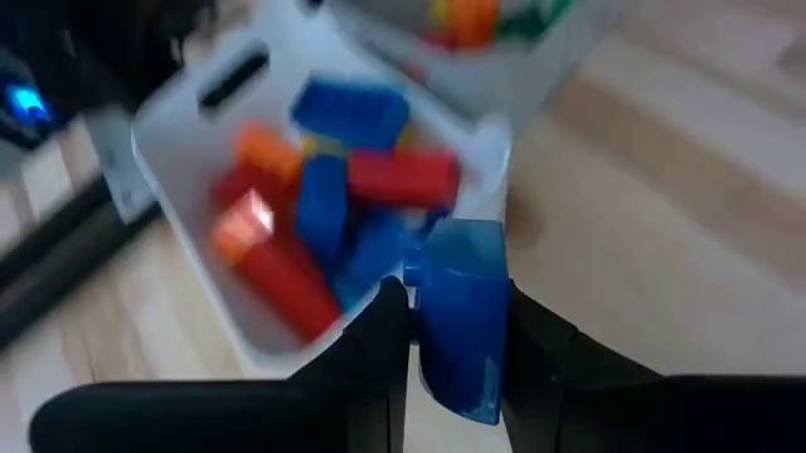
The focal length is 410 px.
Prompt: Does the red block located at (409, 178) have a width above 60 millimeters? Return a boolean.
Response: False

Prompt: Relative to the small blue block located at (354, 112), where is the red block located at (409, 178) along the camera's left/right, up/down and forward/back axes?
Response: 31 millimeters to the right; 37 millimeters down; 0 millimeters back.

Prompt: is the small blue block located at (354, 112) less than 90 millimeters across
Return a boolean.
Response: True

